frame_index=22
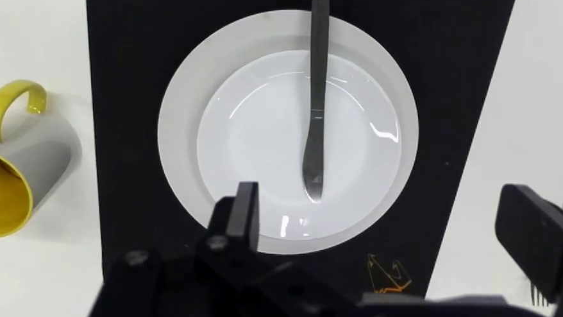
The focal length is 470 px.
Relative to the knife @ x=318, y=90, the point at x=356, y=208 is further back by 6.0 cm.
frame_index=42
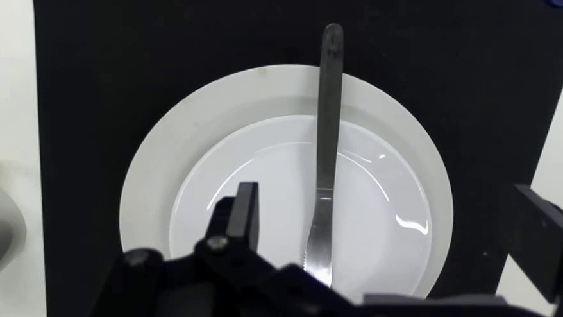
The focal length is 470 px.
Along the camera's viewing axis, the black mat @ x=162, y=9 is 30.2 cm out.
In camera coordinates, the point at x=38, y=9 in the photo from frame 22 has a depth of 39.3 cm.
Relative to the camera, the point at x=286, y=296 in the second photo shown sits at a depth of 9.1 cm.
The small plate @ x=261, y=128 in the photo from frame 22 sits 42.8 cm from the camera.
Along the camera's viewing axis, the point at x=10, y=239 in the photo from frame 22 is 49.2 cm out.
